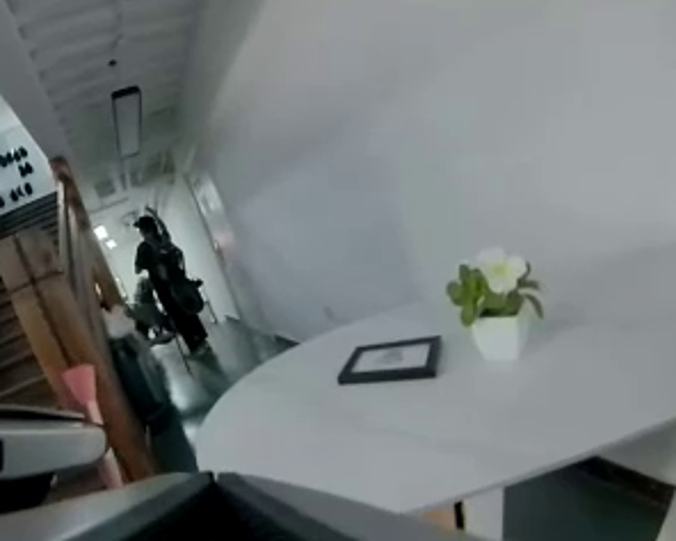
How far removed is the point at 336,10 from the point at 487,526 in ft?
5.119

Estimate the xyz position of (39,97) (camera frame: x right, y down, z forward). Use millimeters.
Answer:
(-1733, -1168, 1496)

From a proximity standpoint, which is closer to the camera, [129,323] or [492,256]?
[492,256]

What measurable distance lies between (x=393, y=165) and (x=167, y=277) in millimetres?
2666

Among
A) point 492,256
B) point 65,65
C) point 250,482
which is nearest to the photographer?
point 250,482

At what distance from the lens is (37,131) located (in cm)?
174.6

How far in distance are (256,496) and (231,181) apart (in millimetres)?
2829

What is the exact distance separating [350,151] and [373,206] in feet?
0.831

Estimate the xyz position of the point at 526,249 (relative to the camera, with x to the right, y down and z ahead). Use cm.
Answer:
(56.4, -6.6, 104.4)

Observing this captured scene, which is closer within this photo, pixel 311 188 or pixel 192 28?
pixel 311 188

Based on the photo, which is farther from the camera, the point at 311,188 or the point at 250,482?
the point at 311,188

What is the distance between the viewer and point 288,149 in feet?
6.106

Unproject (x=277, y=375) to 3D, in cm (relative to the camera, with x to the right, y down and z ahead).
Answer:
(-11.5, 21.2, 66.8)

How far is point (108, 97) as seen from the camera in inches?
88.04

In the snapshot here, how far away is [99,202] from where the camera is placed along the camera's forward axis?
3.455 meters

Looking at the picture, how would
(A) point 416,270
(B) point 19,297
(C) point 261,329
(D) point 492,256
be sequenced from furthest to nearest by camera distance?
(C) point 261,329
(A) point 416,270
(B) point 19,297
(D) point 492,256

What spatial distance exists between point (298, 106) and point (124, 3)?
49.06 inches

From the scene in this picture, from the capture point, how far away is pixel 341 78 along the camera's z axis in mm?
1348

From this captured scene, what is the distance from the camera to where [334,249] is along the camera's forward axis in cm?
189.4

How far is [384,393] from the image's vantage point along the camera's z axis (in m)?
0.494

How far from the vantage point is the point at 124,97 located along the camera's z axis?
1.890 m

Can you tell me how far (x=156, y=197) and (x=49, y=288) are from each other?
352.5cm

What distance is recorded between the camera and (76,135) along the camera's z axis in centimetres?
242.5
